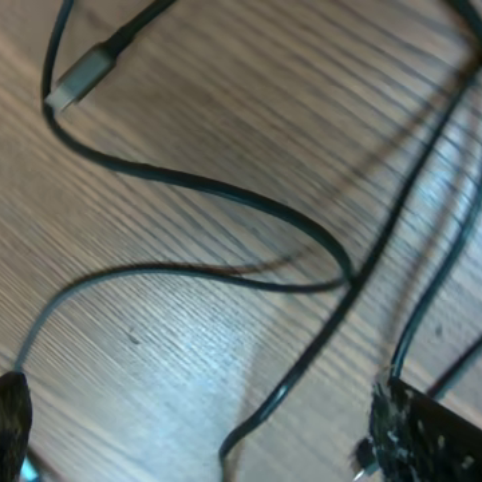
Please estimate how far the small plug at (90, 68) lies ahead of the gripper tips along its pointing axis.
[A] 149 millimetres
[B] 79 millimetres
[A]
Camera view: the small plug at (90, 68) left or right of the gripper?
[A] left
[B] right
[A]
